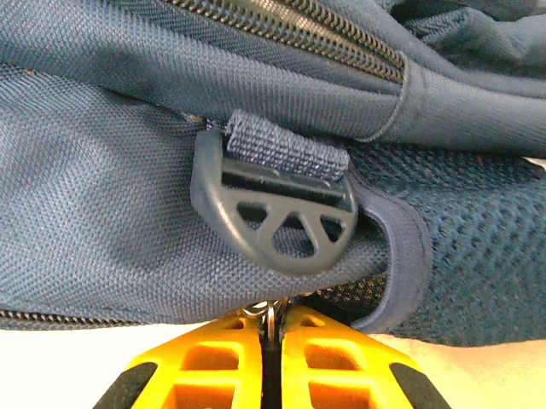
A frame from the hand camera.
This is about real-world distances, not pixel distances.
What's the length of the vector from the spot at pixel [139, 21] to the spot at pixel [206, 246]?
Roughly 4.4 centimetres.
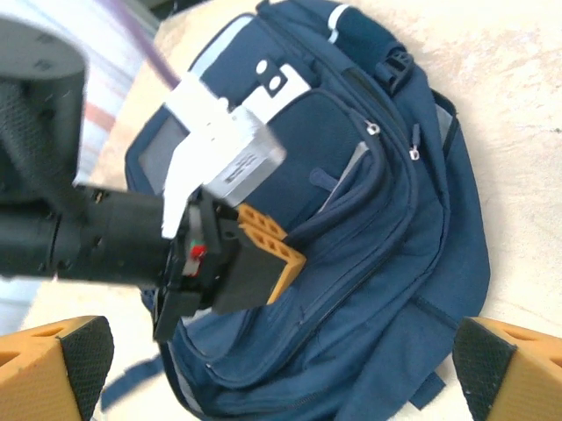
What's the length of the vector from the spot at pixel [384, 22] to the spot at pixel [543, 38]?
Roughly 16.6 centimetres.
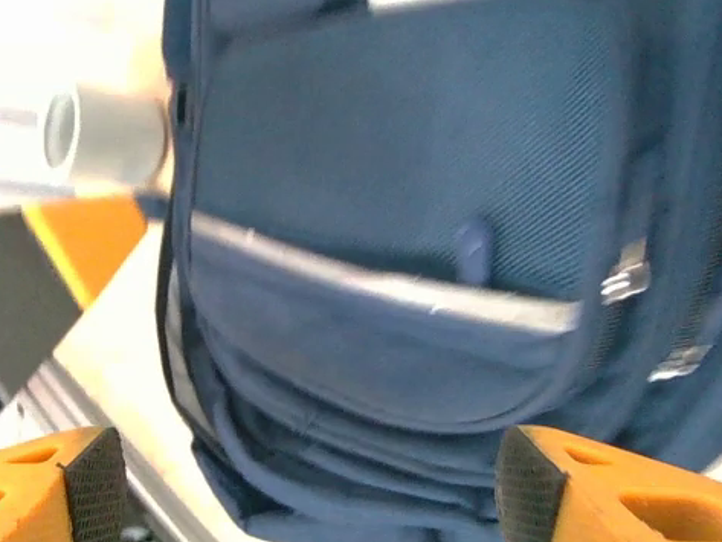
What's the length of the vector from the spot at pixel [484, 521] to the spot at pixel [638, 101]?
Roughly 14.2 centimetres.
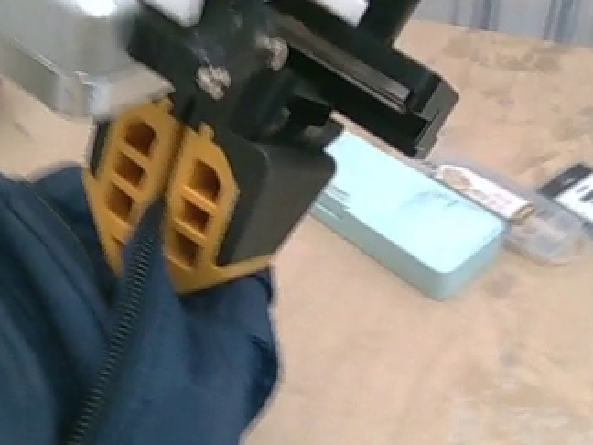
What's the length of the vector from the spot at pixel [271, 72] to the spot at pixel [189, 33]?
Roughly 3.3 centimetres.
